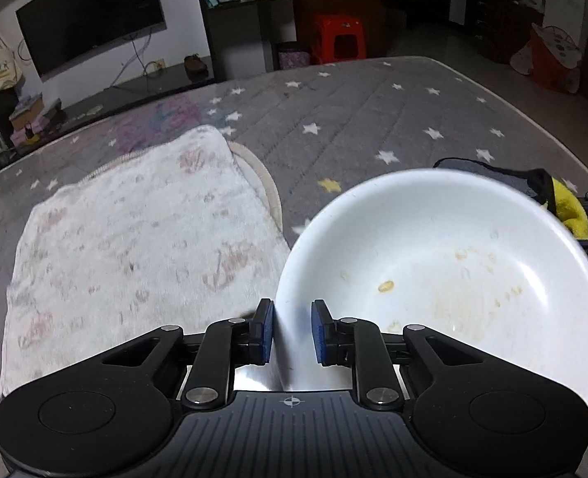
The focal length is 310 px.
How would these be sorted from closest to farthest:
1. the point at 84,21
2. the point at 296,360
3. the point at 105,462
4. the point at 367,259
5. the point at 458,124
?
the point at 105,462
the point at 296,360
the point at 367,259
the point at 458,124
the point at 84,21

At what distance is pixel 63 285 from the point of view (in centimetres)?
22.7

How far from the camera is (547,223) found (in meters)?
0.162

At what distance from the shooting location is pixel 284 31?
181.7cm

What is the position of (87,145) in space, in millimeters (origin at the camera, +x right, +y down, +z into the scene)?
(-335, -150, 400)

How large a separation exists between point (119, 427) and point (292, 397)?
0.038 metres

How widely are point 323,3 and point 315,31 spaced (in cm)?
27.1

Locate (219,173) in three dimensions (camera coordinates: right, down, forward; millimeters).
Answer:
(-77, -68, 305)

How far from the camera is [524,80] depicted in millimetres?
2217

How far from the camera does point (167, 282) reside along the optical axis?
224 mm

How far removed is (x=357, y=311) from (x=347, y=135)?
8.87 inches

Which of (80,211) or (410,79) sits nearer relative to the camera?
(80,211)

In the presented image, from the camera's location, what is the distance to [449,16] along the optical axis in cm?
336.1

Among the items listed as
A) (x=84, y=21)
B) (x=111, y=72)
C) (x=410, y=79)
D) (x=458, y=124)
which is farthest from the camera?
(x=111, y=72)

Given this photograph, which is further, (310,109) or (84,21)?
(84,21)

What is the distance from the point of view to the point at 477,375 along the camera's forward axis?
5.9 centimetres

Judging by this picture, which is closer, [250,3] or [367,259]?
[367,259]

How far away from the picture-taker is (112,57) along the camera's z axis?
5.290ft

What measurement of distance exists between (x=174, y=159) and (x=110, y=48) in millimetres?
2081

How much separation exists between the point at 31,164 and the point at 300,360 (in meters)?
0.595

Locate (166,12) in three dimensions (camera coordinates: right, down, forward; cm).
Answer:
(-85.9, -152.0, 151.7)

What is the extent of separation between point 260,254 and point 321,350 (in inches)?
5.23

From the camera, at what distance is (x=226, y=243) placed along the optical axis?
0.801 ft
